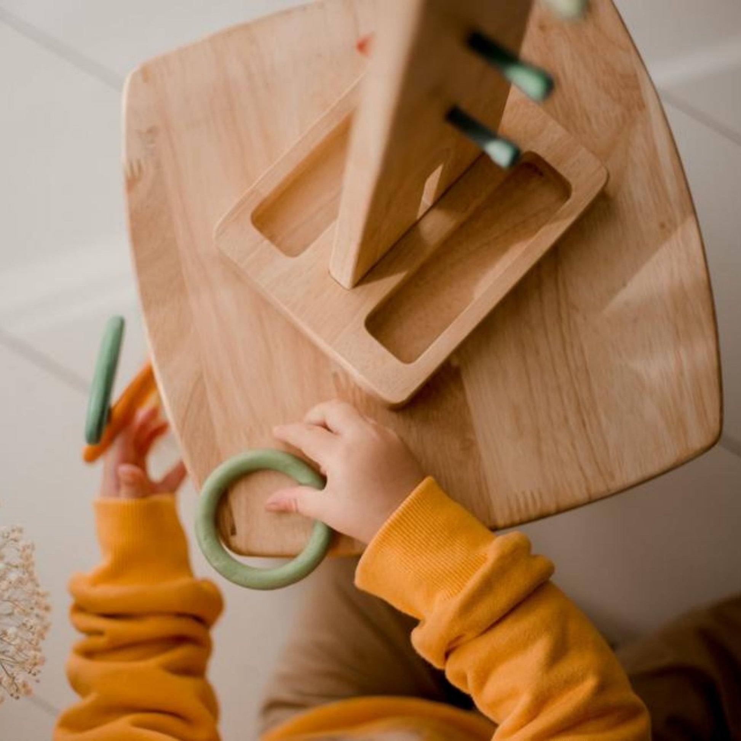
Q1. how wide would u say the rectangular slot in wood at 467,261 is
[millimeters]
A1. Somewhere near 33 millimeters.

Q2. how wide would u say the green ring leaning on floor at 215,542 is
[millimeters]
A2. Somewhere near 73 millimeters.

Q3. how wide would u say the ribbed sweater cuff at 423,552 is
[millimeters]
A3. Somewhere near 63 millimeters.

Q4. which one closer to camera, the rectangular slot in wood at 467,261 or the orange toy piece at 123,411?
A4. The rectangular slot in wood is nearer.

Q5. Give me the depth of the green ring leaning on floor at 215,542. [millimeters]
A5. I'd estimate 727 millimeters.

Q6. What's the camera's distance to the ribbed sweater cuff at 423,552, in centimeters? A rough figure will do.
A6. It's 71 centimeters away.

